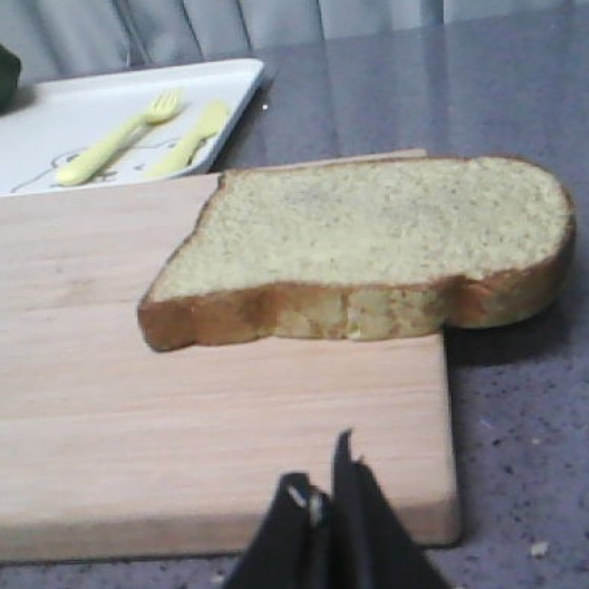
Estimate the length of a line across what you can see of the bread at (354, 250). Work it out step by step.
Physical size ≈ 13.9 cm
Opposite edges: (169, 260), (574, 239)
Apparent size = √((574 - 169)² + (260 - 239)²) = 406 px
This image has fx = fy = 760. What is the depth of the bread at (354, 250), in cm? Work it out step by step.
Distance = focal length × physical size / apparent size = 760 × 13.9 / 406 = 26.0 cm
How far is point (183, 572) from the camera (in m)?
0.19
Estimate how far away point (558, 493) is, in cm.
19.8
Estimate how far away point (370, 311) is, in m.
0.24
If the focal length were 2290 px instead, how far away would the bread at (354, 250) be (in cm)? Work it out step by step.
Distance = focal length × physical size / apparent size = 2290 × 13.9 / 406 = 78.4 cm
